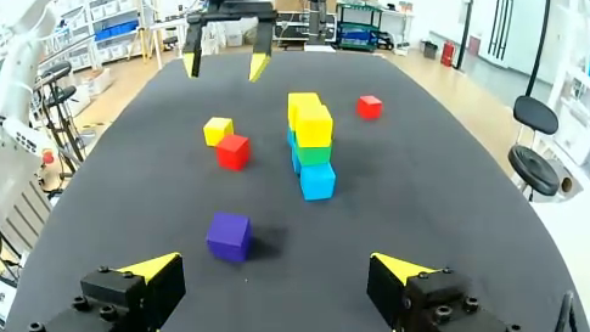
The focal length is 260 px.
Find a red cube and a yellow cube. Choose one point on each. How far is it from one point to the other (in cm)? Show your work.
Red cube: pixel (232, 151), depth ~ 28.8 cm
Yellow cube: pixel (314, 118), depth ~ 22.5 cm
Difference across the image ~ 8.9 cm
Depth difference = 28.8 - 22.5 = 6.3 cm
Total distance = sqrt(difference across the image**2 + depth difference**2) = sqrt(8.9**2 + 6.3**2) = 10.9 cm
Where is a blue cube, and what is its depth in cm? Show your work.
Pixel: (319, 176)
Opposite edges: (300, 184), (335, 179)
Apparent span = sqrt((335 - 300)**2 + (184 - 179)**2) = 35 px
Physical span ~ 3.6 cm
Distance from the camera = focal length * physical span / apparent span = 260 * 3.6 / 35 = 26.7 cm
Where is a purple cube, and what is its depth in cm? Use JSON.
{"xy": [230, 230], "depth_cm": 20.3}
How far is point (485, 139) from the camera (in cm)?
183.0
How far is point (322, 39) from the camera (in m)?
2.46
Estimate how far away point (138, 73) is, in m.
2.96
